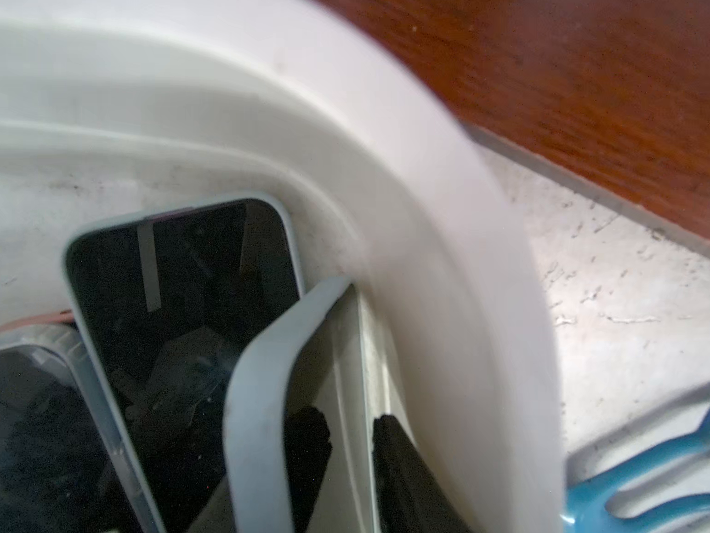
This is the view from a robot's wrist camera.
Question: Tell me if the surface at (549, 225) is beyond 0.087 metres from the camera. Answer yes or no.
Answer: yes

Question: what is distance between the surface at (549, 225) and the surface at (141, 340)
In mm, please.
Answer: Close to 153 millimetres.

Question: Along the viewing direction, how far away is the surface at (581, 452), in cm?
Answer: The camera is 14.8 centimetres from the surface at (581, 452).

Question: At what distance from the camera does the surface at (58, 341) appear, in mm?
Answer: 96 millimetres.

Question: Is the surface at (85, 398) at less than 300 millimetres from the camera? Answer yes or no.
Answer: yes

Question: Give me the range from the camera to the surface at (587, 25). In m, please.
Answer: Its depth is about 0.095 metres.

